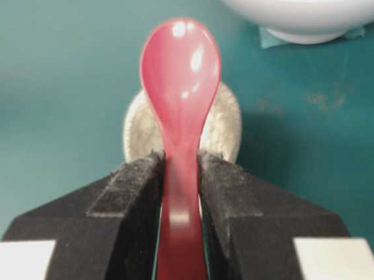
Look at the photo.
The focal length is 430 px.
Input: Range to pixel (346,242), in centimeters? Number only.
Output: 7.9
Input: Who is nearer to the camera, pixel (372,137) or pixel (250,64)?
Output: pixel (372,137)
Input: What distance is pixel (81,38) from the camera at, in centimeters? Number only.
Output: 32.2
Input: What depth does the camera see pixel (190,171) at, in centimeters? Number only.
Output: 16.2
